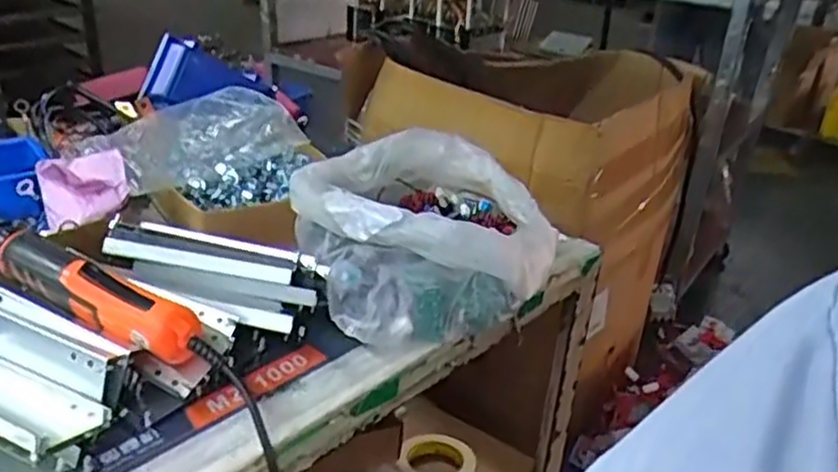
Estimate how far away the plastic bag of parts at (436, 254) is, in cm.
76.7
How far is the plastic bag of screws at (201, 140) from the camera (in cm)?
80.9
